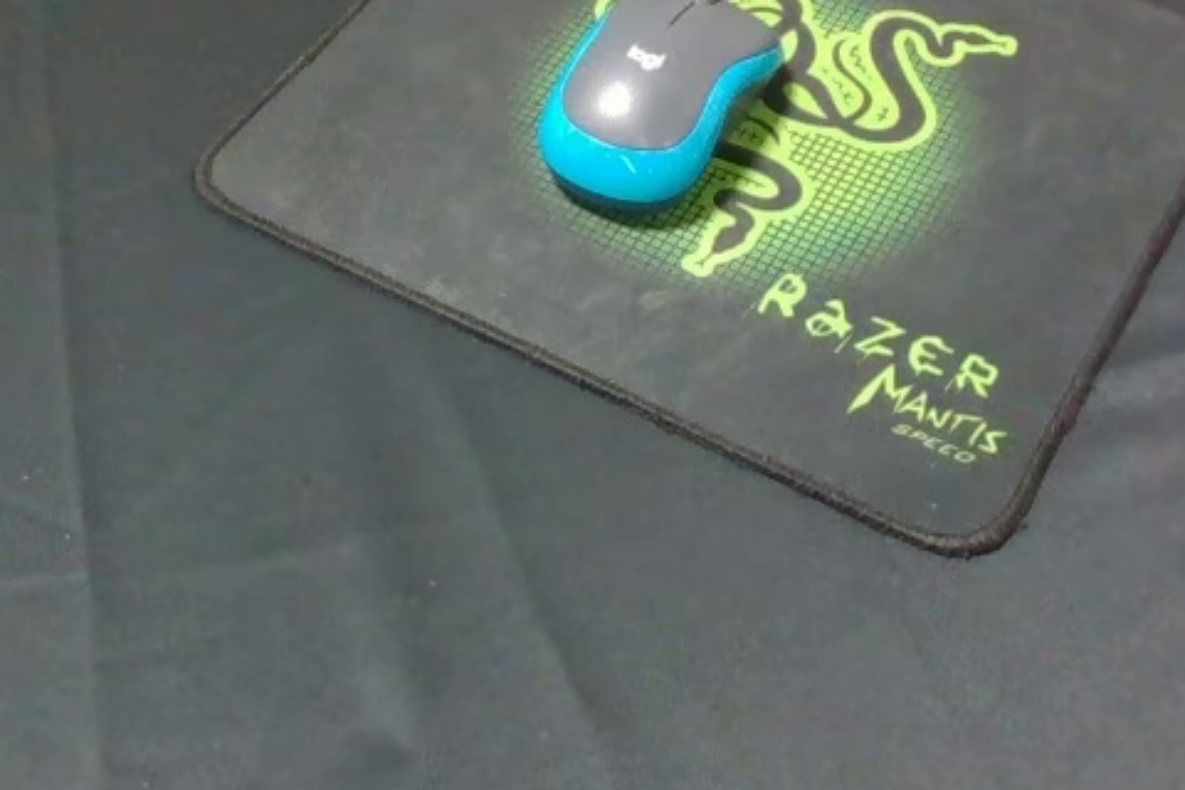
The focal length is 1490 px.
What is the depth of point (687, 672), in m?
0.381
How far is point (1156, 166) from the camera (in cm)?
47.9
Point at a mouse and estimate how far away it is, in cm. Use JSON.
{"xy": [657, 75], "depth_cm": 44.4}
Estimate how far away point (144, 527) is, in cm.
40.3
